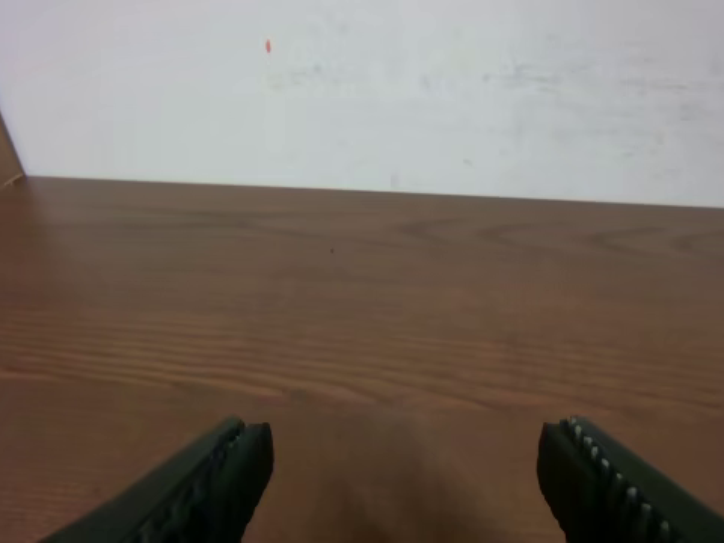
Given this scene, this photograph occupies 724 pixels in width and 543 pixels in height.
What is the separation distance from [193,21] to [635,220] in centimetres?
54.7

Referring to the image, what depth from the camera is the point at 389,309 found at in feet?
1.356

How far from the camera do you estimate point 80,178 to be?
2.248ft

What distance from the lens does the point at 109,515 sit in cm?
6.2

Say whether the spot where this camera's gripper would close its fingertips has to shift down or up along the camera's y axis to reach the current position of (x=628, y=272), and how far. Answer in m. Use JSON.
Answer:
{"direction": "up", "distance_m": 0.033}

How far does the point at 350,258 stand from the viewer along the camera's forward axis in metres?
0.487

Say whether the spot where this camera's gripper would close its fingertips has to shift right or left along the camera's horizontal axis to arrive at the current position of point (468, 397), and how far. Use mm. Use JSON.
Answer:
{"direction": "right", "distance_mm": 64}

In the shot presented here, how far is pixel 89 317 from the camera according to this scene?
0.423 metres

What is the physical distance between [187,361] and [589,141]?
47.9 cm

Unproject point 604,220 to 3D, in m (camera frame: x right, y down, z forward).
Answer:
(0.280, -0.058, 0.542)

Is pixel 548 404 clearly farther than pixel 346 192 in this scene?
No

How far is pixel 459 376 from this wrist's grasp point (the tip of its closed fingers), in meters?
0.258

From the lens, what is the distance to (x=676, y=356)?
0.347 metres

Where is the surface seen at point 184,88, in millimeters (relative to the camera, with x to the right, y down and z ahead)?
(-208, -217, 597)

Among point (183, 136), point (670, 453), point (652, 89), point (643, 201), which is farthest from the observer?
point (183, 136)

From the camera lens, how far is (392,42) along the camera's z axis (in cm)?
53.2

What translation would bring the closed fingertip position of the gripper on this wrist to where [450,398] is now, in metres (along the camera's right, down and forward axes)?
(0.052, 0.052, 0.230)

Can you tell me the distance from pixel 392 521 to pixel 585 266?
319mm

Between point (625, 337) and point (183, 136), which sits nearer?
point (625, 337)

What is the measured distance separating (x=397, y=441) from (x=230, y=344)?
0.156 m

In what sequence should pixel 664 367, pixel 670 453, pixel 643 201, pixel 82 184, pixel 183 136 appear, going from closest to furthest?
pixel 670 453
pixel 664 367
pixel 643 201
pixel 183 136
pixel 82 184

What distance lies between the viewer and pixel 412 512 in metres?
0.259

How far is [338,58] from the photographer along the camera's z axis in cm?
54.9

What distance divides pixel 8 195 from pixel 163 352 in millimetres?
426

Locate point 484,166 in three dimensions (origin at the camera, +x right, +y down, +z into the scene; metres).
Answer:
(0.150, -0.127, 0.583)

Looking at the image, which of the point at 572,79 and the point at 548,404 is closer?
the point at 548,404

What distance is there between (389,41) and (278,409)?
1.335 ft
